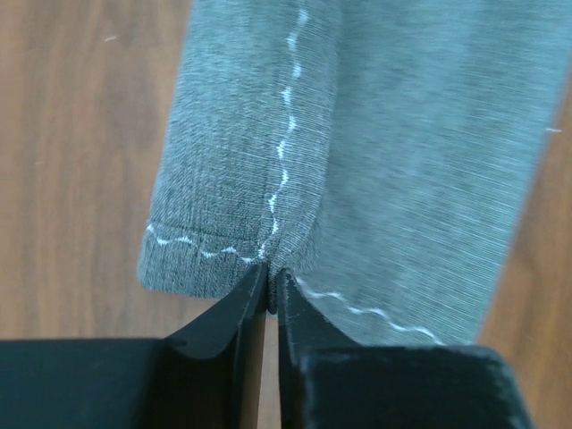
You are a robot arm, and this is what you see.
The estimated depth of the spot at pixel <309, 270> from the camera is 167mm.
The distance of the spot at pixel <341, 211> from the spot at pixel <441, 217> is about 49mm.
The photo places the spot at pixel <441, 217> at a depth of 168mm.
